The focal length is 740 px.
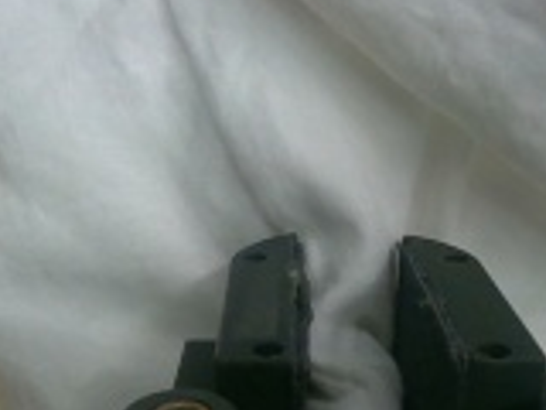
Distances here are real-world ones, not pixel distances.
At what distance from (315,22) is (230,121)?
2.8 cm

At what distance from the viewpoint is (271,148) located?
4.25 inches

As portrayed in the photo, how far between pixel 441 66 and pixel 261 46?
2.9cm

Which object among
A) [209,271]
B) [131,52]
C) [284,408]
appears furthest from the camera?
[131,52]

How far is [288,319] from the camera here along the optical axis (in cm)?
8.1

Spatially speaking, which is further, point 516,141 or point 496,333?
point 516,141

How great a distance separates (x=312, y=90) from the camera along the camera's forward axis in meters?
0.119

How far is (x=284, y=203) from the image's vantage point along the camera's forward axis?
0.105m

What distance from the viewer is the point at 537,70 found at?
118mm

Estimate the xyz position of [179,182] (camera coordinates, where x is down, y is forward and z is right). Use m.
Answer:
(-0.003, 0.108, -0.013)

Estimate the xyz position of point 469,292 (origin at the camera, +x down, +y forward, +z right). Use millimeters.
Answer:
(10, 85, 23)

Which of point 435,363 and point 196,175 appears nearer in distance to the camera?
point 435,363

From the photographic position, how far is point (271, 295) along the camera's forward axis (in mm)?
85

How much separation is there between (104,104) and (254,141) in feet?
0.081

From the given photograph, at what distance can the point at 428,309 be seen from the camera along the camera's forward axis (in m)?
0.084

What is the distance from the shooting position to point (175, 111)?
0.116 m

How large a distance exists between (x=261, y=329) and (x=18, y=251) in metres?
0.039

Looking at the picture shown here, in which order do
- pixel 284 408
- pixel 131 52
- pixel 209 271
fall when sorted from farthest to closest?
pixel 131 52 > pixel 209 271 > pixel 284 408

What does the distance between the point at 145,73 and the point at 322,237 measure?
0.134 feet

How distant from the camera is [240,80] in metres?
0.117

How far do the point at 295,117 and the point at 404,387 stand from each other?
0.044 metres

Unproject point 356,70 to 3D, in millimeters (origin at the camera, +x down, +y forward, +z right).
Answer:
(-22, 123, 14)

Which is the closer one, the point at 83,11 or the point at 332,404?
the point at 332,404
